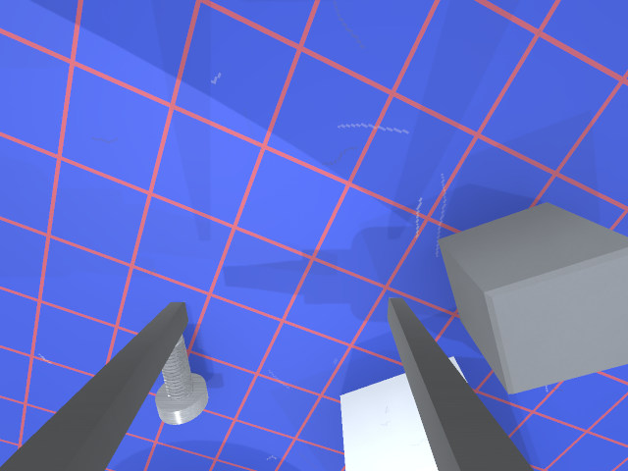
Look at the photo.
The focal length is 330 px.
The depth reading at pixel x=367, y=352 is 13.4 cm.
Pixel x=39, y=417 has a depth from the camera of 15.1 cm.
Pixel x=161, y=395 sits 12.8 cm from the camera.
